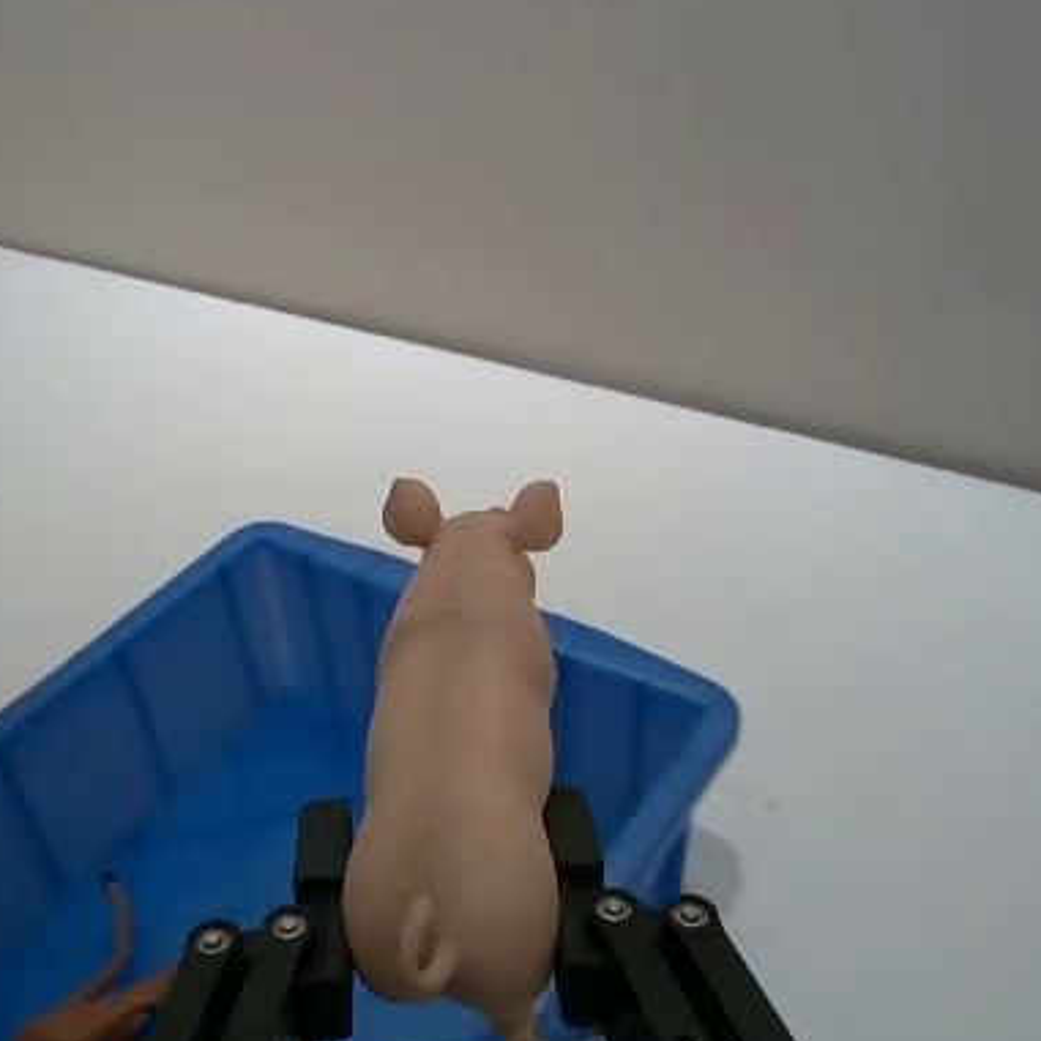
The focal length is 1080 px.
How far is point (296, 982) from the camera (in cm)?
13.9
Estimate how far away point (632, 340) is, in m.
0.538
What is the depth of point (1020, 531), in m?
0.434
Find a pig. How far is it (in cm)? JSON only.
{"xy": [452, 883], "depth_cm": 14.6}
